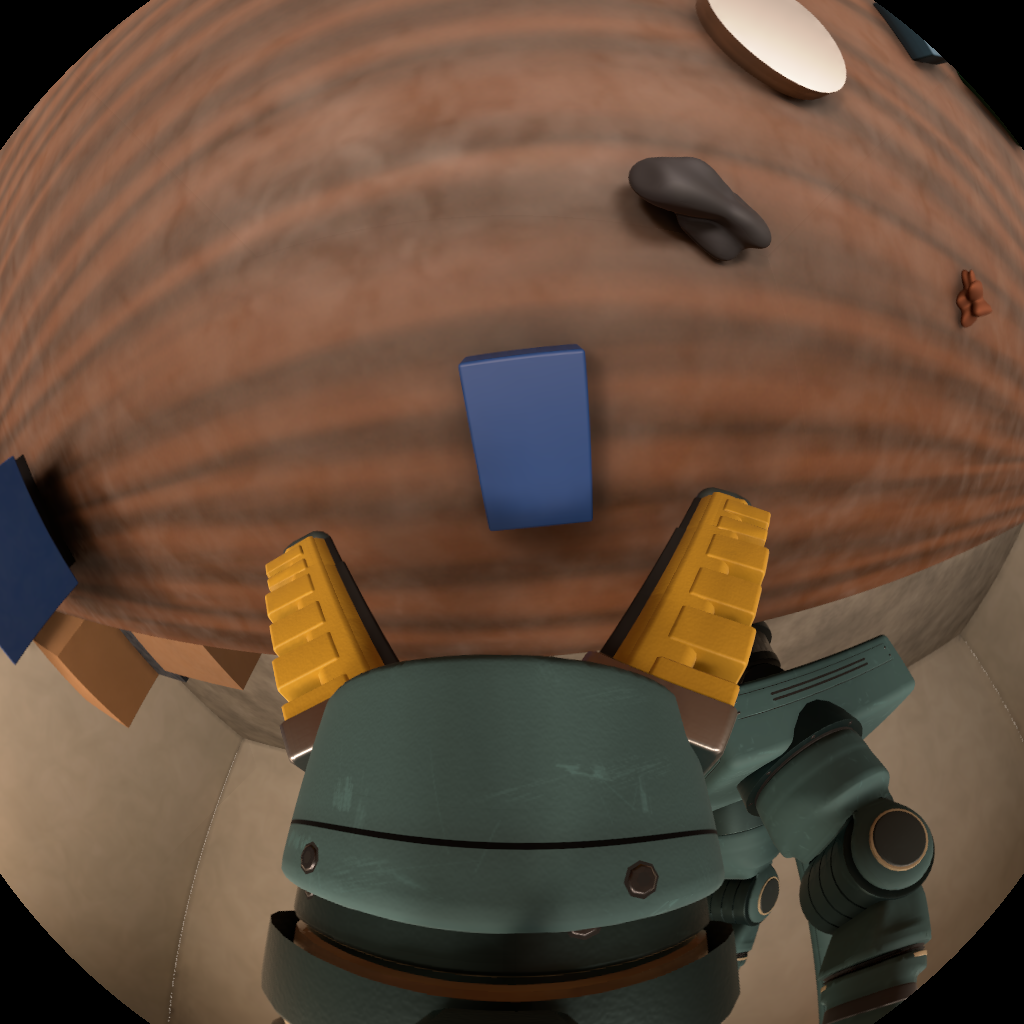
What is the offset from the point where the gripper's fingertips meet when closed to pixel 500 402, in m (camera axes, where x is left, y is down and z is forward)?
(0.005, -0.061, 0.046)

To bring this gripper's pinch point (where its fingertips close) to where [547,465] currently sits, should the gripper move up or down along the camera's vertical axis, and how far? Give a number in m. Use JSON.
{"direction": "up", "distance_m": 0.034}

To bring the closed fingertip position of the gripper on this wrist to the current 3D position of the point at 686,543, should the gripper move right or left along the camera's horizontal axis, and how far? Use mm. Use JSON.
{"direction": "right", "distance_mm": 42}

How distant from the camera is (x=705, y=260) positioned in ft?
0.457

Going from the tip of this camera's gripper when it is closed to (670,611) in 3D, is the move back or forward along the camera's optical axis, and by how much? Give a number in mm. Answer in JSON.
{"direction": "back", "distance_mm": 51}

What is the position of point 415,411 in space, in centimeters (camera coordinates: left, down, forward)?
(5.0, -5.2, 18.7)

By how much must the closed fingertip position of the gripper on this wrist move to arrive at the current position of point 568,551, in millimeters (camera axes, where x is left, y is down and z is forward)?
(-36, 13, 116)

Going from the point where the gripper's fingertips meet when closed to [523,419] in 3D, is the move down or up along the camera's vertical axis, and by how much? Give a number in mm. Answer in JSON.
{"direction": "up", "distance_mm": 54}

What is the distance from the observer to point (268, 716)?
2309 mm

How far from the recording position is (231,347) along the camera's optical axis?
0.533 ft

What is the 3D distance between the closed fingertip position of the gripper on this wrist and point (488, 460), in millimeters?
72

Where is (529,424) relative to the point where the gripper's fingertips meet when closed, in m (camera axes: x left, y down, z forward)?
(-0.008, -0.052, 0.051)

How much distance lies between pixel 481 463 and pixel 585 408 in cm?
5.6

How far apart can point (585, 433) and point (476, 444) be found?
0.051 meters

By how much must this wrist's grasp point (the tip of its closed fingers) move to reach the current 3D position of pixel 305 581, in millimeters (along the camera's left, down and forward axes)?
(54, 6, -29)

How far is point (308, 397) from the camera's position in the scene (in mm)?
182

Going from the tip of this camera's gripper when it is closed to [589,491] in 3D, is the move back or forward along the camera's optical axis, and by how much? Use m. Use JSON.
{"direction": "forward", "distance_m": 0.069}

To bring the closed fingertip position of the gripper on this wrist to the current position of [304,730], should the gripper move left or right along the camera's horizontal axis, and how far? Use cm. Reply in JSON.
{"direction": "left", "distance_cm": 3.5}

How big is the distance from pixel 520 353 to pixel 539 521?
8.6 centimetres

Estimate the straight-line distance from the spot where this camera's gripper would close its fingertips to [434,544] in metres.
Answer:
0.125
